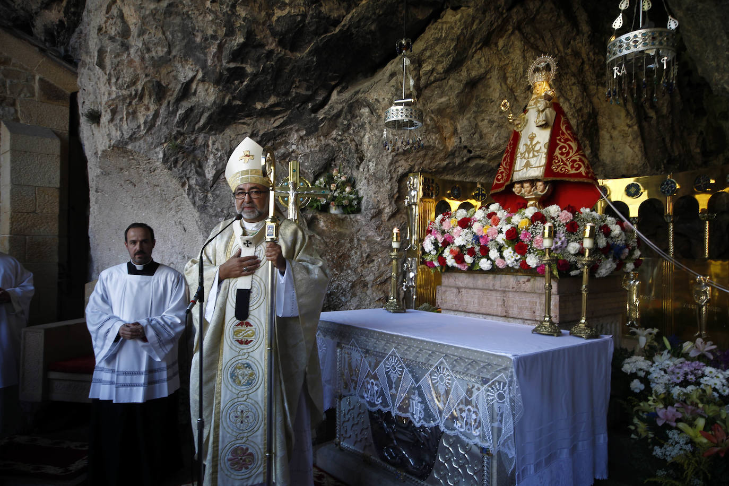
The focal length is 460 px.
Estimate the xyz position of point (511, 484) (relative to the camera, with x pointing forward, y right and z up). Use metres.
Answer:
(2.76, 0.89, -1.45)

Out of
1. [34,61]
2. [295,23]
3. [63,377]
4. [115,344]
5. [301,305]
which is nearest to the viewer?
[301,305]

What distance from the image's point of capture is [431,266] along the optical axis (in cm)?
443

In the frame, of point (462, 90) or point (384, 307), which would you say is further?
point (462, 90)

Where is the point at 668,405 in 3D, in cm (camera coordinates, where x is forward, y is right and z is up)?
(334, 222, -118)

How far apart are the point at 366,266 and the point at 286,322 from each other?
3.32 meters

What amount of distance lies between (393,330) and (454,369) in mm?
756

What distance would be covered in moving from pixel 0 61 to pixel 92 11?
1.70 metres

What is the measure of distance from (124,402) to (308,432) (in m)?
1.58

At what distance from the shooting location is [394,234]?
4570mm

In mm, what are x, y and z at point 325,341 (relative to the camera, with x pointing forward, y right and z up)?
(4047, -345, -876)

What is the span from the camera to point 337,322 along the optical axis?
3.89 meters

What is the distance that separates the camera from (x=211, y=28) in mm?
5855

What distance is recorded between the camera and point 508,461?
2.56 metres

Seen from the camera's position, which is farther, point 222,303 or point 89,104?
point 89,104

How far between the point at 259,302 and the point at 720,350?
466 cm

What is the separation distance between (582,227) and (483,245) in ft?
2.58

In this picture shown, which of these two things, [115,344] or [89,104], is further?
[89,104]

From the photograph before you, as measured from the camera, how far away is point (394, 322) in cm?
395

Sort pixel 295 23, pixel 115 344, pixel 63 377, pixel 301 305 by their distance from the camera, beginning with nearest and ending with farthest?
1. pixel 301 305
2. pixel 115 344
3. pixel 63 377
4. pixel 295 23

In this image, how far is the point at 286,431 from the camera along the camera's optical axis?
299 cm

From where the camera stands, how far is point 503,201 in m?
5.71

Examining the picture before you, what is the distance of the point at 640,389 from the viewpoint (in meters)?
3.49
